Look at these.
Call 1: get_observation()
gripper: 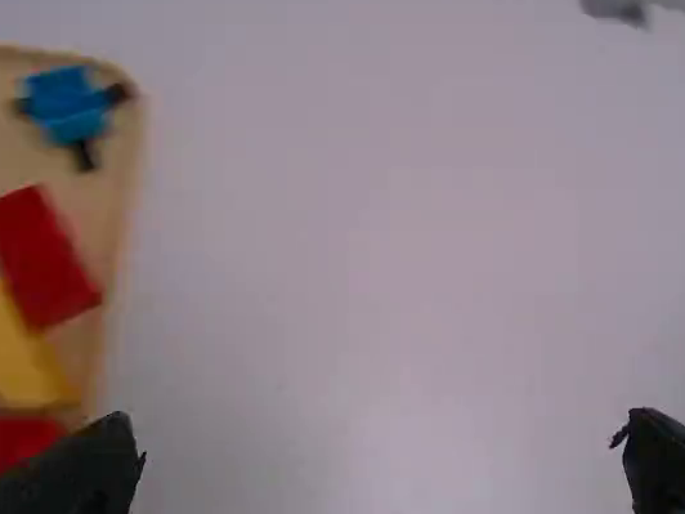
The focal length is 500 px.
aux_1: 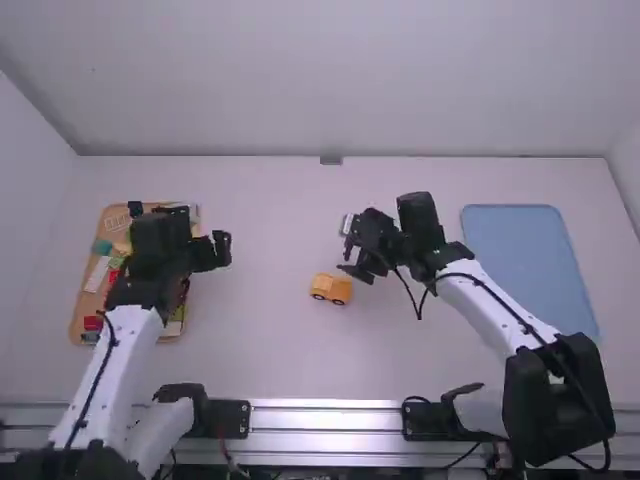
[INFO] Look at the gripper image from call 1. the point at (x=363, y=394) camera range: 28cm.
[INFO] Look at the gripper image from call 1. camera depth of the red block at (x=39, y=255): 25cm.
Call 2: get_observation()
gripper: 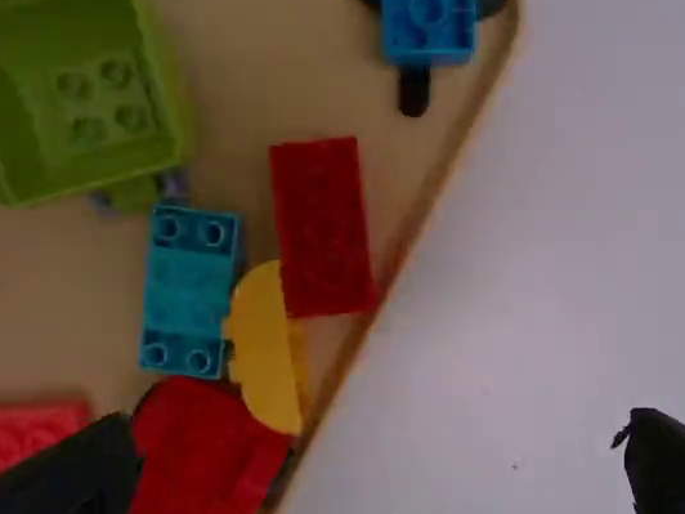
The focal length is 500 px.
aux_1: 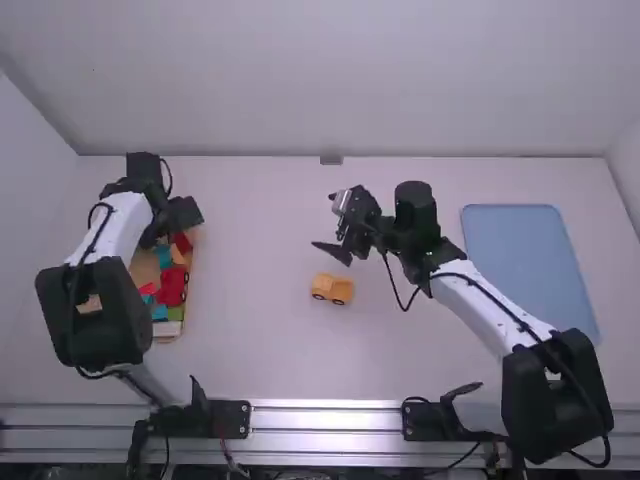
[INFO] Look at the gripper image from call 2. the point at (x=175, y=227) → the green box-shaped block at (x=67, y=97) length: 6cm.
